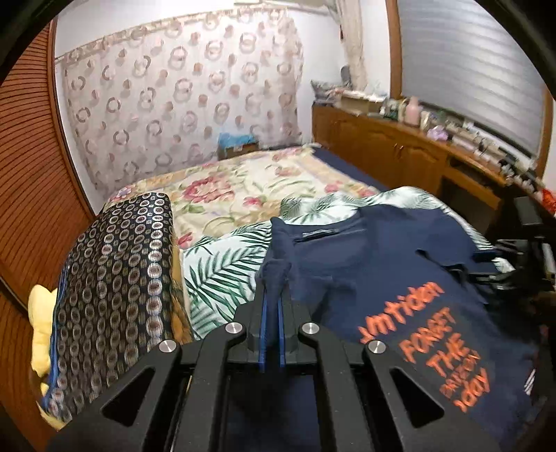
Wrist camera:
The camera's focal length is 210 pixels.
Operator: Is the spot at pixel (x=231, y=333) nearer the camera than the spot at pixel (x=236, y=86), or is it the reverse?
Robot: spot at pixel (x=231, y=333)
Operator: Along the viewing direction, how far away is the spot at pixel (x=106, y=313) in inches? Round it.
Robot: 6
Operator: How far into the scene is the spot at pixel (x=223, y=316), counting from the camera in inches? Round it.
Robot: 8
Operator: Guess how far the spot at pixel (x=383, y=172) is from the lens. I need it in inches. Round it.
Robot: 57
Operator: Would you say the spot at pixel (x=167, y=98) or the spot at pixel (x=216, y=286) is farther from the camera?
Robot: spot at pixel (x=167, y=98)
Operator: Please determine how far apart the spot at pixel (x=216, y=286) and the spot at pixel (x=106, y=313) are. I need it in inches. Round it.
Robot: 5
